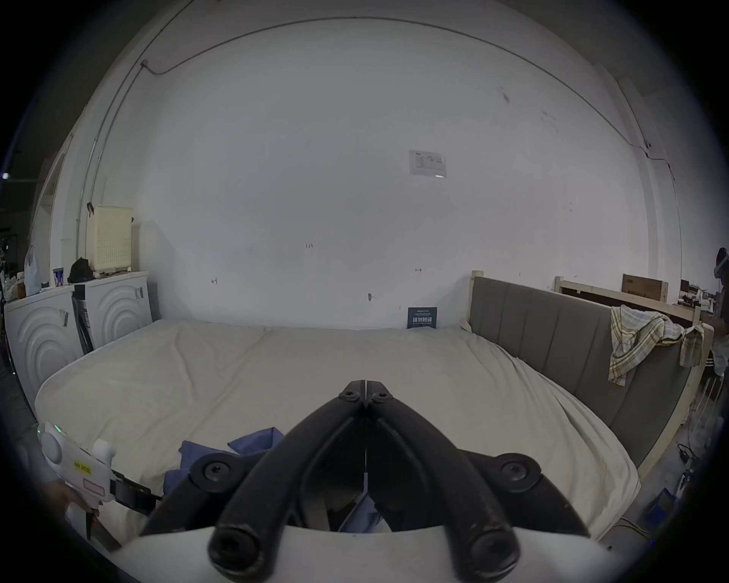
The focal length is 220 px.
Input: Report the point-to-point distance between the surface at (372, 227) and the surface at (236, 399).
Output: 101.5 centimeters
Input: How far into the scene is the surface at (483, 393), counting from the camera?
Output: 53.3 centimeters
Input: Camera distance of the surface at (372, 227)?
Output: 114.6 centimeters
Input: What's the z-distance of the surface at (401, 219) from the camera?
Output: 114.4 centimeters
Input: What is the Euclidean distance between the surface at (507, 139) and the surface at (483, 393)?
Output: 162.6 centimeters
Input: How far away does the surface at (236, 399) sit from the point where this was shot?
Output: 49.4 centimeters
Input: How far apart are the surface at (474, 265) and the surface at (525, 261) in real space, point to point?
Output: 43.5 centimeters
